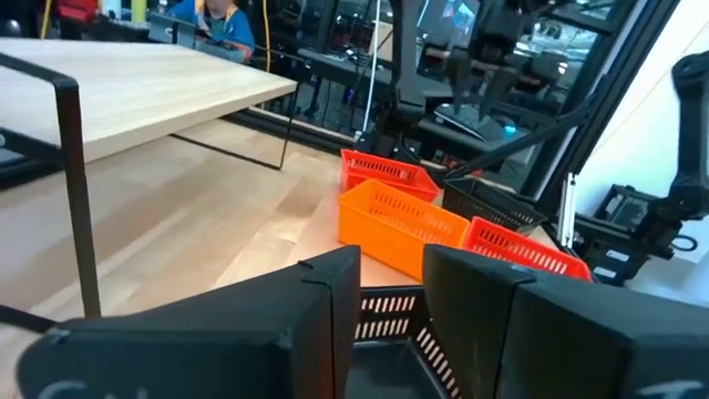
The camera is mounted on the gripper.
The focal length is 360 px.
> in my own camera frame should I move up or down so I'm pointing straight at the skewed black basket at pixel (400,370)
down
> Is the fingertip distance to the orange basket at pixel (417,221) shorter than 7.9 in? Return a boolean.
False
> Does the red basket at pixel (493,242) lie closer than 7 in to the tips of the claw? Return a boolean.
False
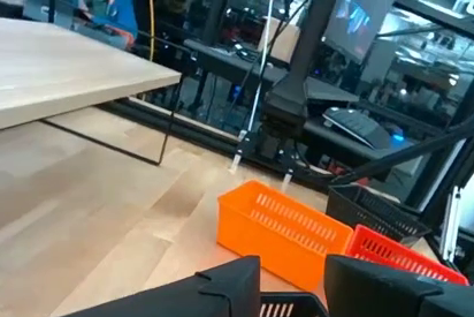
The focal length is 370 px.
> Is the fingertip distance to the orange basket at pixel (280,241) shorter than 9 in? Return a boolean.
False
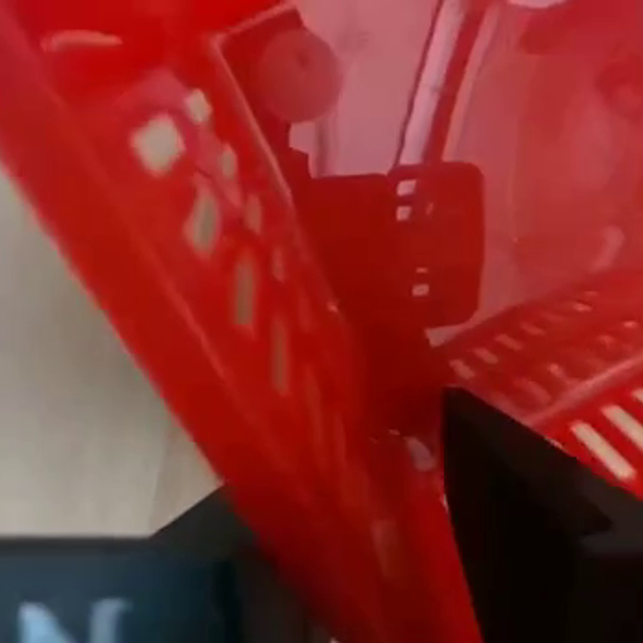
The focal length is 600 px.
> Is the fingertip distance to the red basket at pixel (625,251) shorter than 5 in? Return a boolean.
True
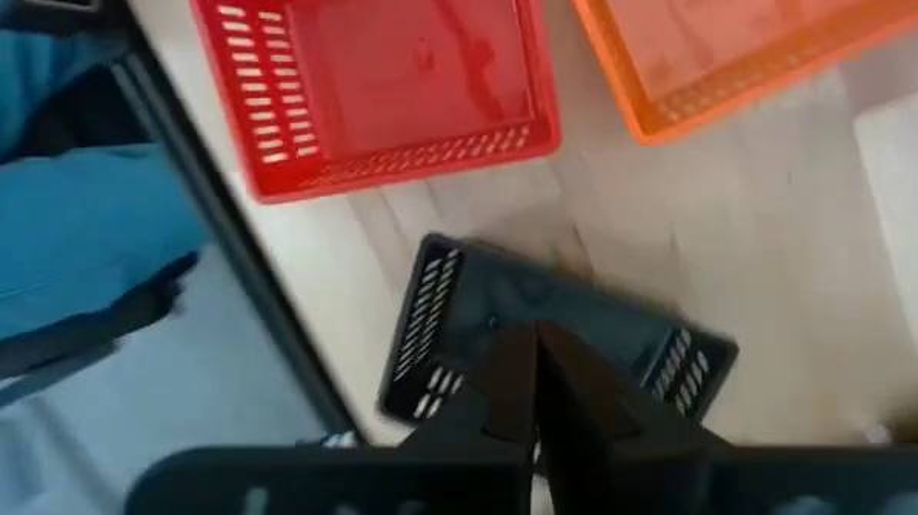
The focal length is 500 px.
> Is the fingertip distance to the orange basket at pixel (709,39) shorter than 10 in? Return a boolean.
True
